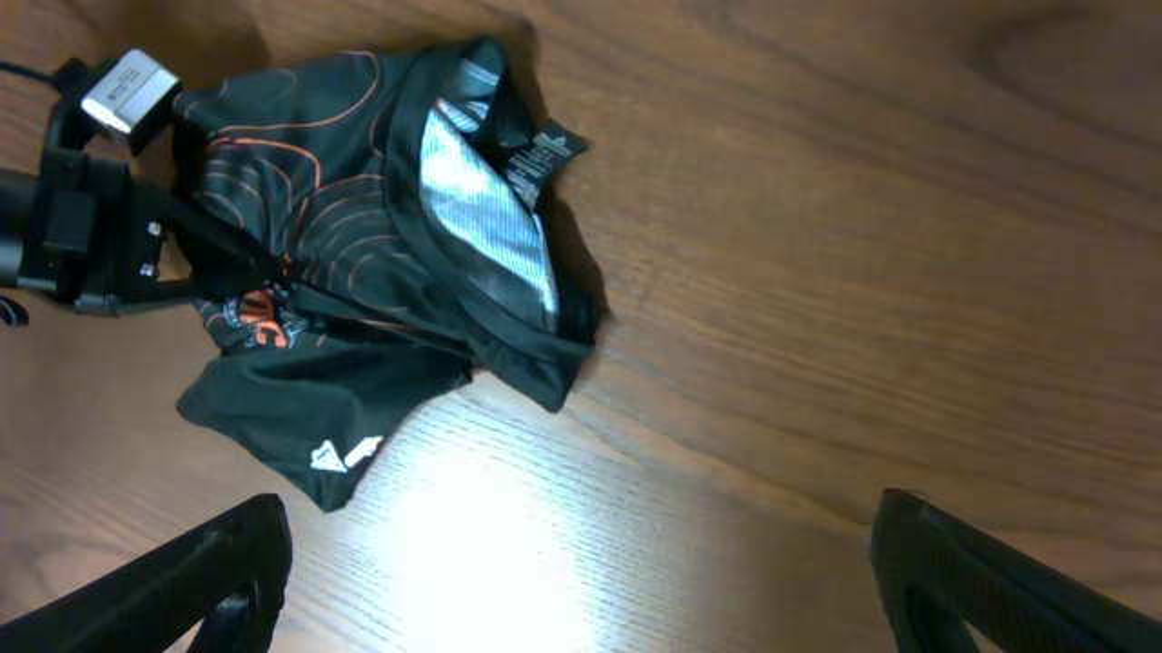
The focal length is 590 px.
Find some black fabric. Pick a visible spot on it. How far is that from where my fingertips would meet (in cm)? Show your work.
Where the fingertips would meet: pixel (574, 539), depth ≈ 9.5 cm
Black fabric: pixel (360, 338), depth ≈ 32.2 cm
Forward = object depth − fingertip depth = 32.2 − 9.5 = 22.7 cm
Right of the fingertips ≈ -11.8 cm
Down from the fingertips ≈ -2.7 cm
Total distance = √(forward² + right² + down²) = √(22.7² + (-11.8)² + (-2.7)²) = 25.7 cm
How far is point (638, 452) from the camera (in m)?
0.330
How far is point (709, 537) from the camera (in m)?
0.328
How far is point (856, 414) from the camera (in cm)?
30.9
